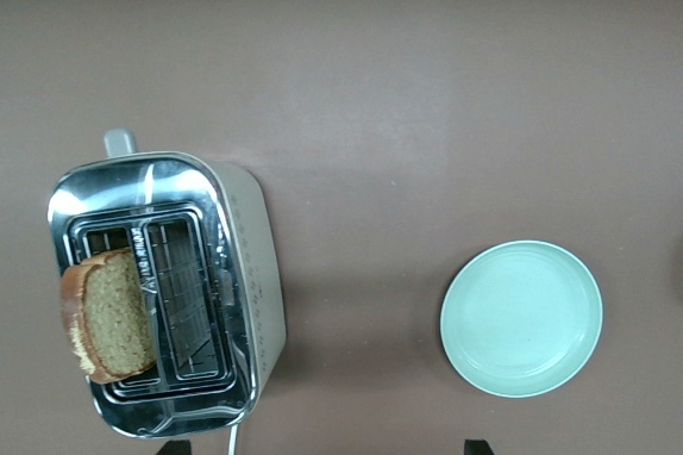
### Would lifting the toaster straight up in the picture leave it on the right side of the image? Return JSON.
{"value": "no"}

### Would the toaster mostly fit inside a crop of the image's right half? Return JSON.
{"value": "no"}

